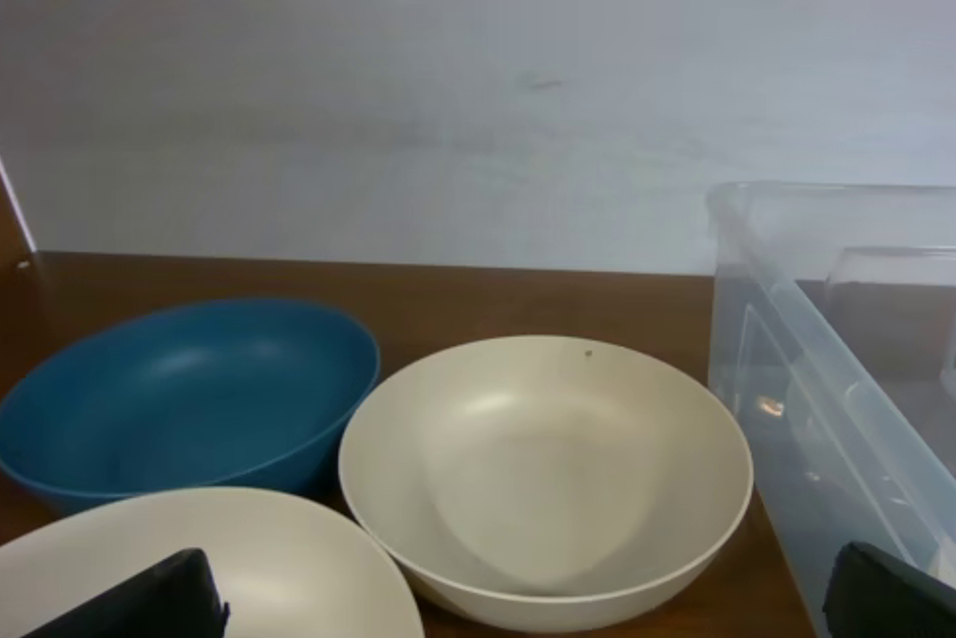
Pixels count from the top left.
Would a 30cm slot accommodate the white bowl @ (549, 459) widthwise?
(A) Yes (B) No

(A) Yes

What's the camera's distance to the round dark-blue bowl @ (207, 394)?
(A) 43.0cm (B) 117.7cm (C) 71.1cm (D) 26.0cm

(A) 43.0cm

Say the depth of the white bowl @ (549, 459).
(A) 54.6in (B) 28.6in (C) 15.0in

(C) 15.0in

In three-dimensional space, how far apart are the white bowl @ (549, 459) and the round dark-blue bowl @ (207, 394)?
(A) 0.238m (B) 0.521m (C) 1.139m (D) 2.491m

(A) 0.238m

